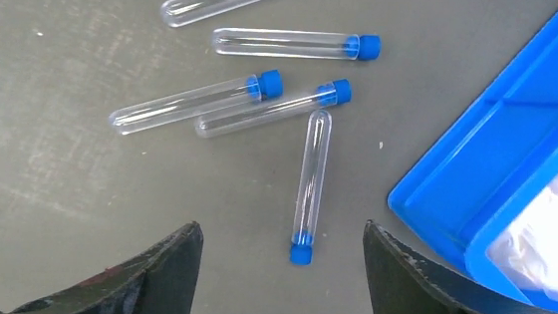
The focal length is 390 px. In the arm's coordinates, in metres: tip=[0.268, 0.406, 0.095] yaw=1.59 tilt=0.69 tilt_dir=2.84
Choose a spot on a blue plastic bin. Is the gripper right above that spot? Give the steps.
Blue plastic bin: at (538, 122)
Going straight down, the gripper lands at: (250, 187)
Error right in the image: about 0.130 m
Error up in the image: about 0.041 m
Image right, in the arm's axes = (cos(yaw), sin(yaw)) = (cos(1.59), sin(1.59)) = (-0.019, 1.000)
Image up, in the arm's axes = (-sin(yaw), cos(yaw)) = (-1.000, -0.019)
Move = error right * image right + error up * image up = 0.130 * (-0.019, 1.000) + 0.041 * (-1.000, -0.019) = (-0.043, 0.129) m
New position = tip + move = (0.268, 0.406) + (-0.043, 0.129) = (0.225, 0.535) m
Distance to move = sqrt((-0.043)^2 + 0.129^2) = 0.136 m
Lined up (within 0.02 m)? 0.136 >= 0.02, so no
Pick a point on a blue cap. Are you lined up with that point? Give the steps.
Blue cap: at (370, 42)
Going straight down, the gripper lands at: (250, 187)
Error right in the image: about 0.063 m
Error up in the image: about 0.079 m
Image right, in the arm's axes = (cos(yaw), sin(yaw)) = (cos(1.59), sin(1.59)) = (-0.019, 1.000)
Image up, in the arm's axes = (-sin(yaw), cos(yaw)) = (-1.000, -0.019)
Move = error right * image right + error up * image up = 0.063 * (-0.019, 1.000) + 0.079 * (-1.000, -0.019) = (-0.080, 0.061) m
New position = tip + move = (0.268, 0.406) + (-0.080, 0.061) = (0.188, 0.467) m
Distance to move = sqrt((-0.080)^2 + 0.061^2) = 0.101 m
Lined up (within 0.02 m)? 0.101 >= 0.02, so no
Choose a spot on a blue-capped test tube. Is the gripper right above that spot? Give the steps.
Blue-capped test tube: at (246, 42)
Going straight down, the gripper lands at: (250, 187)
Error right in the image: about -0.002 m
Error up in the image: about 0.078 m
Image right, in the arm's axes = (cos(yaw), sin(yaw)) = (cos(1.59), sin(1.59)) = (-0.019, 1.000)
Image up, in the arm's axes = (-sin(yaw), cos(yaw)) = (-1.000, -0.019)
Move = error right * image right + error up * image up = -0.002 * (-0.019, 1.000) + 0.078 * (-1.000, -0.019) = (-0.078, -0.003) m
New position = tip + move = (0.268, 0.406) + (-0.078, -0.003) = (0.190, 0.403) m
Distance to move = sqrt((-0.078)^2 + (-0.003)^2) = 0.078 m
Lined up (within 0.02 m)? 0.078 >= 0.02, so no
